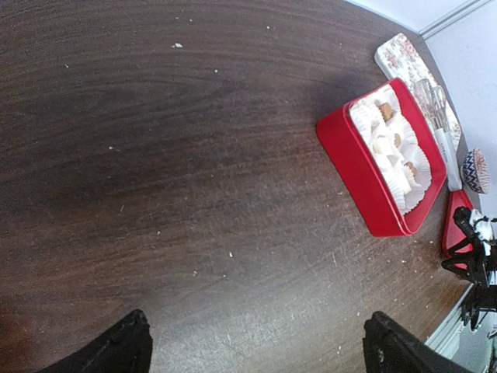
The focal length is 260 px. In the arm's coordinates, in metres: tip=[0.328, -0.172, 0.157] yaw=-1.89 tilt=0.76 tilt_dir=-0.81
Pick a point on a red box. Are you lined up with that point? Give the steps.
Red box: pixel (340, 139)
Going straight down, the gripper lands at: (191, 285)
Gap right in the picture ≈ 0.154 m
Gap up in the picture ≈ 0.159 m
Picture right, in the arm's axes = (cos(yaw), sin(yaw)) = (cos(-1.89), sin(-1.89)) = (-0.314, -0.949)
Picture up, in the arm's axes = (-sin(yaw), cos(yaw)) = (0.949, -0.314)
Move = gap right * picture right + gap up * picture up = 0.154 * (-0.314, -0.949) + 0.159 * (0.949, -0.314) = (0.103, -0.196) m
New position = tip + move = (0.328, -0.172) + (0.103, -0.196) = (0.431, -0.368) m
Distance to move = sqrt(0.103^2 + (-0.196)^2) = 0.221 m
Lined up (within 0.02 m)? 0.221 >= 0.02, so no
